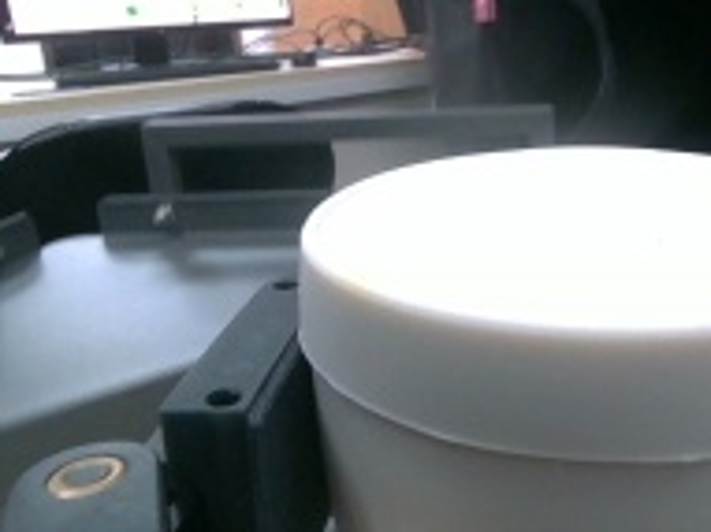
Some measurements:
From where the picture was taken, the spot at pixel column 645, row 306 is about 0.06 m away.
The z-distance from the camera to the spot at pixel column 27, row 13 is 1.73 m.
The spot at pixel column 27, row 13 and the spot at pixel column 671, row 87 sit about 1.28 m from each other.
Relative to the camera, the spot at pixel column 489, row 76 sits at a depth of 1.53 m.
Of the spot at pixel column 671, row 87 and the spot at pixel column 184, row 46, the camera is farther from the spot at pixel column 184, row 46.
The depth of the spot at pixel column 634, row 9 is 1.52 m.
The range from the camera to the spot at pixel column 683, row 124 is 1.52 m.
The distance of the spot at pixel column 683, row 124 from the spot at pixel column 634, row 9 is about 0.25 m.
